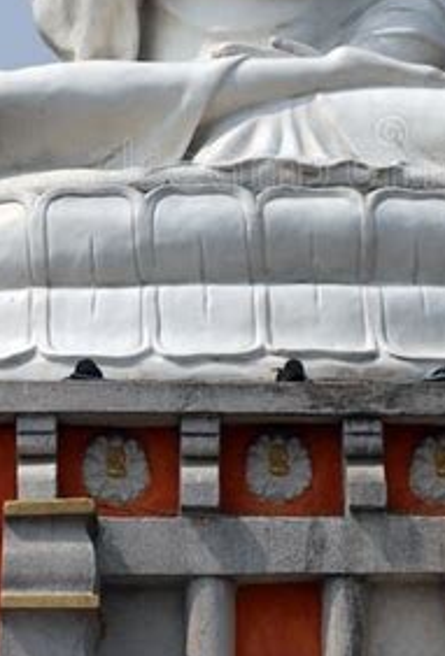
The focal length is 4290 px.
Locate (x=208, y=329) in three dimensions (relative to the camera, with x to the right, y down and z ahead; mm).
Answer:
(-57, 5, 17629)

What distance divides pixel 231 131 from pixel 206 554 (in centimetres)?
242

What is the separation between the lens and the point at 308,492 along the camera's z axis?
16991 millimetres

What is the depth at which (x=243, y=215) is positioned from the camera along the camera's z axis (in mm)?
17747

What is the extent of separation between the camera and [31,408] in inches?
667

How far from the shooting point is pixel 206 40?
19.6 m

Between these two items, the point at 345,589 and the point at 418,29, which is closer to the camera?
the point at 345,589

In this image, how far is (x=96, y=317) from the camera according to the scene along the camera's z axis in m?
17.7

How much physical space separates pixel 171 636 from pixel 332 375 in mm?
1375

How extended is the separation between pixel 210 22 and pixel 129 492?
3.36 m

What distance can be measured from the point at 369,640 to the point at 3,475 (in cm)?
159

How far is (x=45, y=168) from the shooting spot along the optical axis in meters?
18.4

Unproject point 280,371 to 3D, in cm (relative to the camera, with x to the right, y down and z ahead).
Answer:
(23, 17, 1719)

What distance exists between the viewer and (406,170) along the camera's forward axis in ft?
59.3

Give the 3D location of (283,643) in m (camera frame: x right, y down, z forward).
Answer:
(0.24, 1.23, 16.81)

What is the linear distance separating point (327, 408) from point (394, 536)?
58 centimetres

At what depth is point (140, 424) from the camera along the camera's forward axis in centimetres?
1699

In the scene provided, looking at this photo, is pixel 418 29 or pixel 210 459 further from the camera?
pixel 418 29

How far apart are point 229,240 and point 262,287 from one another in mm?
236

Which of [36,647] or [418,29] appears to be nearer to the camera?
[36,647]

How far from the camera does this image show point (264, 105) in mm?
18570
